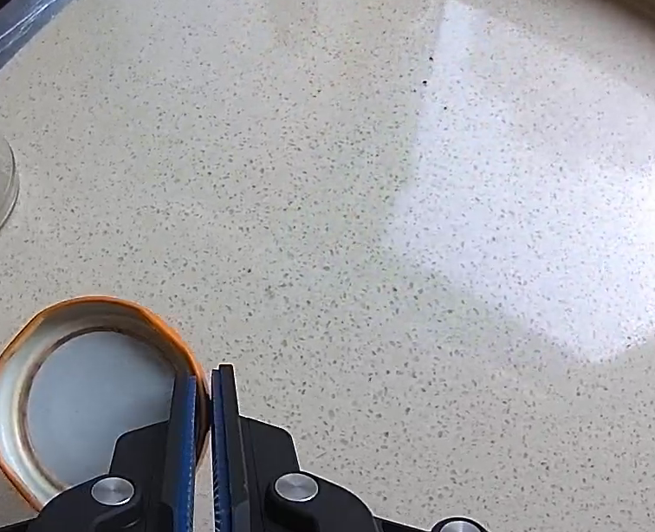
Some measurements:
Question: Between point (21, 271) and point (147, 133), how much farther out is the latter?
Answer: Taking point (21, 271) as the reference, point (147, 133) is farther away by 2.7 cm.

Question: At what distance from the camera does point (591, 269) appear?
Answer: Along the camera's viewing axis, point (591, 269) is 19.0 cm out.

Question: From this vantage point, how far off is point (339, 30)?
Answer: From the lens, point (339, 30) is about 23.6 cm away.

